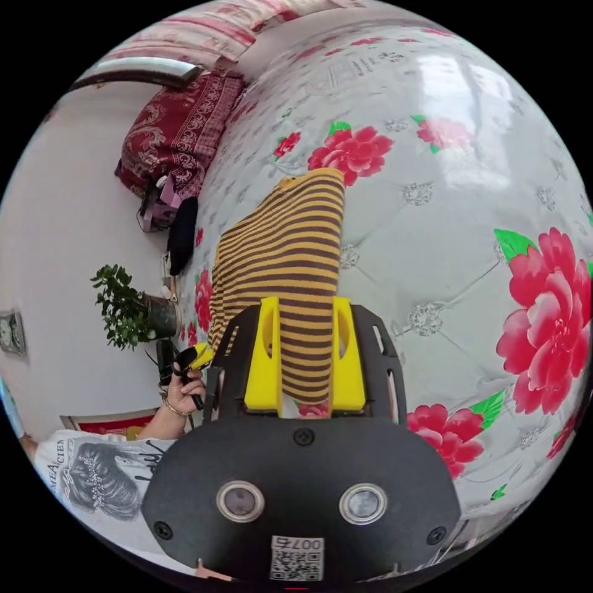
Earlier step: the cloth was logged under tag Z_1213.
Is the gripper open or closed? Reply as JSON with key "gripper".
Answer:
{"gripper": "open"}
Please compute the straight-line distance between the spot located at (432,248) and point (369,244). (Unit: cm)
Answer:
Approximately 6.4 cm
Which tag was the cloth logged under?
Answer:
Tag Z_1213
i need the depth for the spot located at (432,248)
(Unit: cm)
Answer:
Approximately 12.2 cm
Which has the lower depth value, point (181,181) or point (369,244)?
Answer:
Point (369,244)
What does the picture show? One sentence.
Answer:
A gripper with yellow jaws is over a striped yellow and brown cloth on a shiny floral-patterned surface, with a potted plant and a person's hand nearby.
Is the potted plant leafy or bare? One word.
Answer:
Leafy
